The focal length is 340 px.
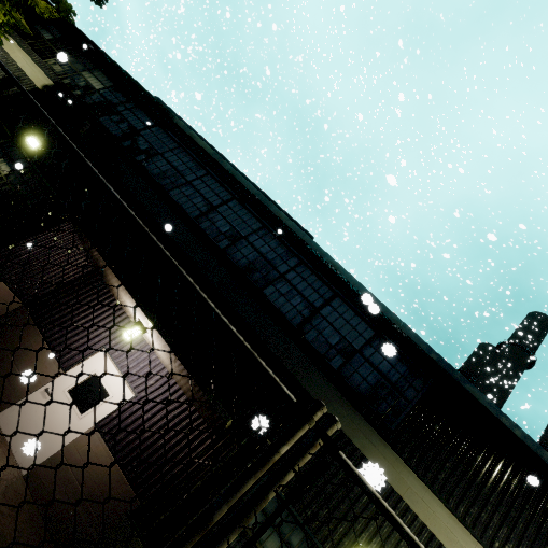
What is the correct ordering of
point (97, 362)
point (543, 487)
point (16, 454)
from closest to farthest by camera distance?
point (543, 487)
point (16, 454)
point (97, 362)

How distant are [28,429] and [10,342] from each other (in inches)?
86.4

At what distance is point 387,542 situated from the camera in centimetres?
551

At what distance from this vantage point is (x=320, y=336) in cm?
754

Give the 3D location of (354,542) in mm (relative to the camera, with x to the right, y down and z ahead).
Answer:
(1271, 4229, 5445)

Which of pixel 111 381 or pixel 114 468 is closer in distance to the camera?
pixel 114 468

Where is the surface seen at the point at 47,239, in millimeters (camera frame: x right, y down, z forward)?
(-5325, -810, 8034)

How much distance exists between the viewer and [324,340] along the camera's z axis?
24.6 feet

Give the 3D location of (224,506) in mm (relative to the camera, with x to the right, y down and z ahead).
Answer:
(-179, 839, 1238)

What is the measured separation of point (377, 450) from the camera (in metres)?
6.26

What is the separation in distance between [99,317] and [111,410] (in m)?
2.46

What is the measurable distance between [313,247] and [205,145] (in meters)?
4.61

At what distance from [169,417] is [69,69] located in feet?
39.6

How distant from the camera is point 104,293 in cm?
936

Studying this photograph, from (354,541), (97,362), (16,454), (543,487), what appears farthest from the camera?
(97,362)

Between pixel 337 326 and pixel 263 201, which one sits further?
pixel 263 201

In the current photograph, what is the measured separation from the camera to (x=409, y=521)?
18.8ft

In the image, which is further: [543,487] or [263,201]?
[263,201]

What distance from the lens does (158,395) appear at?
810 cm

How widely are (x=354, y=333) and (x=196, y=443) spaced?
14.1 ft

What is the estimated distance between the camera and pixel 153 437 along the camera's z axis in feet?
24.9

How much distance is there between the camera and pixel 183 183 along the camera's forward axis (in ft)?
31.3

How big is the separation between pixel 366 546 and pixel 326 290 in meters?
4.81
